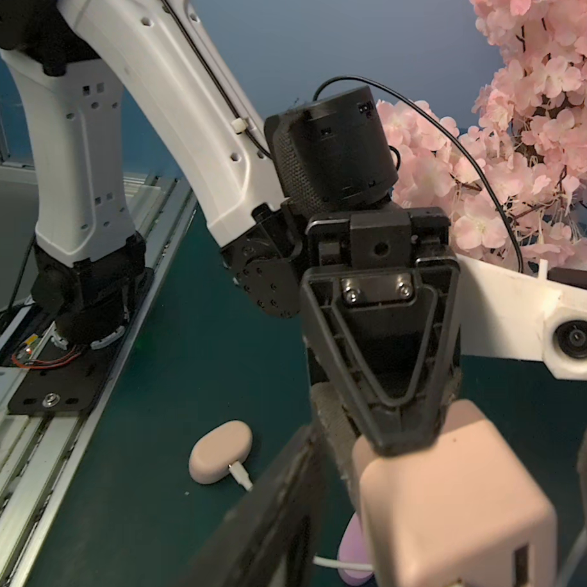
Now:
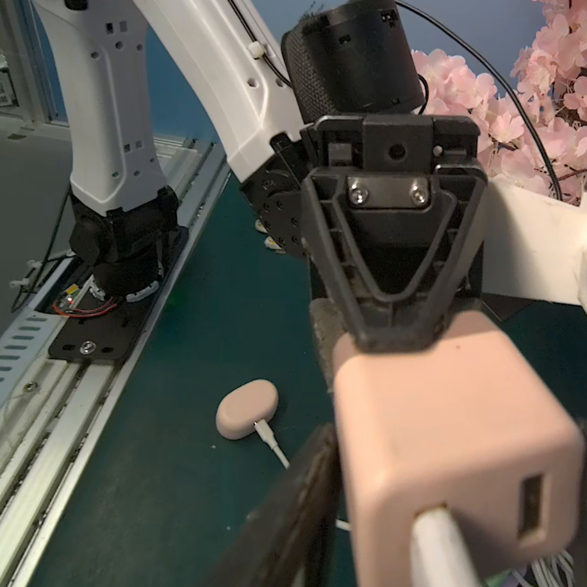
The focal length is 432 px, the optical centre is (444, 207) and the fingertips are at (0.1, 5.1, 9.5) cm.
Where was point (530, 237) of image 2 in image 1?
[498, 305]
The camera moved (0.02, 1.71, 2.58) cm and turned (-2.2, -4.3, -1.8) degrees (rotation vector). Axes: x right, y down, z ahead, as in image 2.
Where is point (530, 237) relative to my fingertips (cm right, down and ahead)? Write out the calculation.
In image 1: (498, 305)
Lens distortion: small, but non-square pixels can throw off triangulation
Estimated depth ≈ 18.5 cm
Right of the camera = (x − centre x) × depth ÷ focal length = (530 − 444) × 18.5 ÷ 432 = 3.7 cm
Down from the camera = (y − centre y) × depth ÷ focal length = (237 − 207) × 18.5 ÷ 432 = 1.3 cm
Offset = (right, down, depth) − fingertips = (3.7, 1.3, 18.5) − (0.1, 5.1, 9.5) = (3.6, -3.8, 9.0) cm
Between the fingers? no
